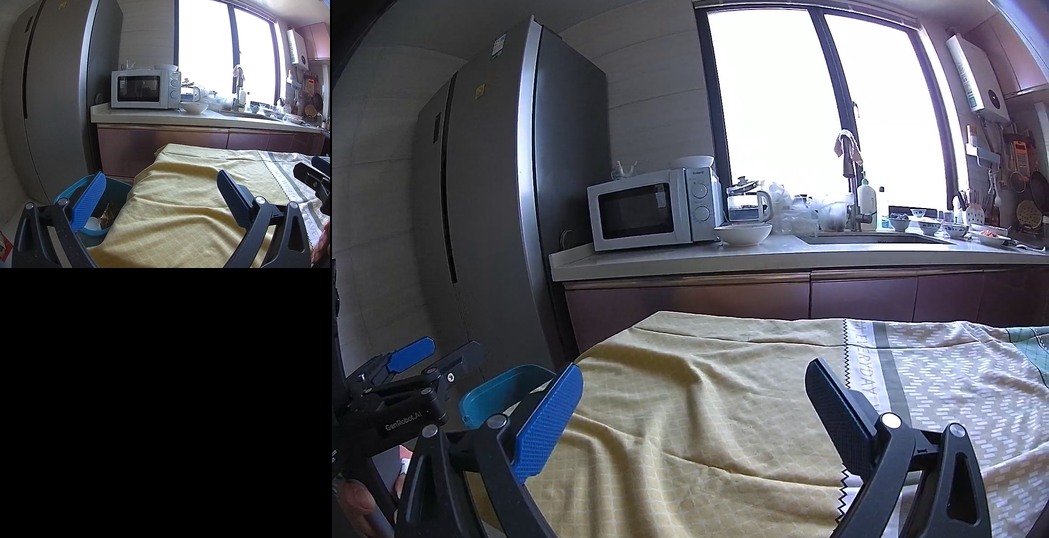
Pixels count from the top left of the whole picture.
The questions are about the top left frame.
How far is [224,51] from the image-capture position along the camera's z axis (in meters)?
1.196

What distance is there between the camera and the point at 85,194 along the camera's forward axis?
73 millimetres

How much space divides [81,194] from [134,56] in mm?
1269

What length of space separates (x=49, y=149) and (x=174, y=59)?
1256mm

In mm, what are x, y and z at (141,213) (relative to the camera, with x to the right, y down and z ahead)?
(-40, 138, 209)

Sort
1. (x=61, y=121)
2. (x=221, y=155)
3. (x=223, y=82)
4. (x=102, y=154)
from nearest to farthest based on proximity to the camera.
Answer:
(x=221, y=155)
(x=61, y=121)
(x=102, y=154)
(x=223, y=82)

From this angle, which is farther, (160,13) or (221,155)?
(160,13)

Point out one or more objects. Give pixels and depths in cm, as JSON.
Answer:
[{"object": "grey fridge", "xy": [54, 94], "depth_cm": 52.4}, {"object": "white microwave", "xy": [145, 88], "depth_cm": 82.6}, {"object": "counter", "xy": [159, 118], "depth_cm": 67.7}, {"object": "yellow tablecloth", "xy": [182, 211], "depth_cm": 21.8}, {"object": "white bowl", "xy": [194, 107], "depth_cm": 81.7}, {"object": "blue bin", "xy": [116, 194], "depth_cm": 37.7}]

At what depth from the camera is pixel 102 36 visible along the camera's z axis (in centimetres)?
66.0

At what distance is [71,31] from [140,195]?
796 millimetres

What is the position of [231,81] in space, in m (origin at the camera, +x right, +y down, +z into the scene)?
(0.721, -0.559, 1.290)

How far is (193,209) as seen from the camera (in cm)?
22.2

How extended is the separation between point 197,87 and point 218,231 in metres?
1.111

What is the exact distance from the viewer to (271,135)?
2.384ft

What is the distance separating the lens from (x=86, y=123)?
638 mm

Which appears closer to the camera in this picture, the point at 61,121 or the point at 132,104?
the point at 61,121

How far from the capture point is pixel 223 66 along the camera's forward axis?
1.244 metres

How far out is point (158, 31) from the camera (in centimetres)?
102.7
